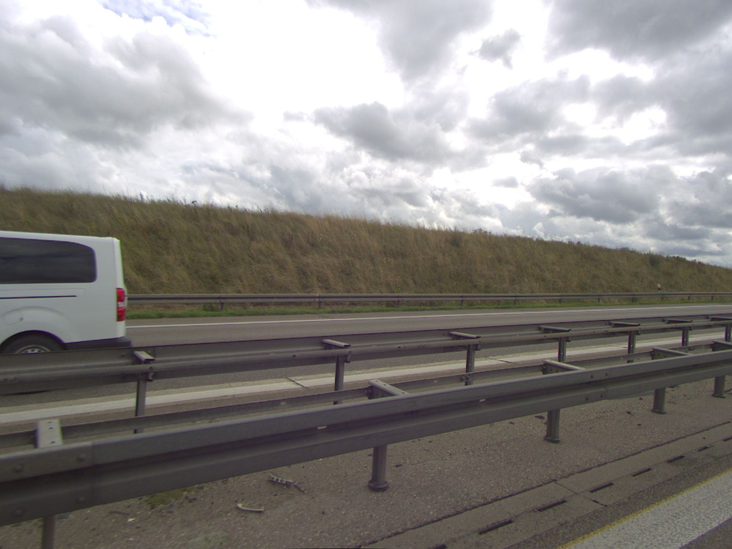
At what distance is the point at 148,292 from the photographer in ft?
18.8

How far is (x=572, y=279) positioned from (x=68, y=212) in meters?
38.6

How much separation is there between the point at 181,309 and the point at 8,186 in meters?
24.4

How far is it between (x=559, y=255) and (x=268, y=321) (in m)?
44.9

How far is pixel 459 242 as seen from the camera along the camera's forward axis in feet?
126

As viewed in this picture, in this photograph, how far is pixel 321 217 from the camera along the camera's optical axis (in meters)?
33.4

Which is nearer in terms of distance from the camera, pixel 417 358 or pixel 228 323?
pixel 228 323

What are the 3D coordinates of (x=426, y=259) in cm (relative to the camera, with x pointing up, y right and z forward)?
(108, 442, 3370)

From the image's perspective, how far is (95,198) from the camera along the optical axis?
24773 millimetres

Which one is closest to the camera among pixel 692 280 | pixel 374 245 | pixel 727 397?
pixel 727 397

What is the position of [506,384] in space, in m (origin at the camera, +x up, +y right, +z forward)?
(-1.45, 1.93, 6.31)

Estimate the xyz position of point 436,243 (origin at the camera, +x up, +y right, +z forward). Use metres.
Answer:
(2.44, 5.70, 37.01)

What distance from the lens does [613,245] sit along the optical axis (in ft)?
187

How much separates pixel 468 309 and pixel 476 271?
17101 mm

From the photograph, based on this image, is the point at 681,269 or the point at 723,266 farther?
the point at 723,266

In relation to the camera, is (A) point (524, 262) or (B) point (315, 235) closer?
(B) point (315, 235)

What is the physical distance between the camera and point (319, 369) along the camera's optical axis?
6.77 m

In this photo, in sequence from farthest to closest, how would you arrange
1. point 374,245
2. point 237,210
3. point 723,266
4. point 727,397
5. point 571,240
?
point 723,266 > point 571,240 > point 374,245 > point 237,210 > point 727,397

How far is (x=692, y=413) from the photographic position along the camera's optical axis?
5281 millimetres

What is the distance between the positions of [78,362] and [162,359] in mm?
679

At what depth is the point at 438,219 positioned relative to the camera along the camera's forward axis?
133ft

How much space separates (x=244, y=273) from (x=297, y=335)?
178 centimetres

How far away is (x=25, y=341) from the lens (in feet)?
16.4
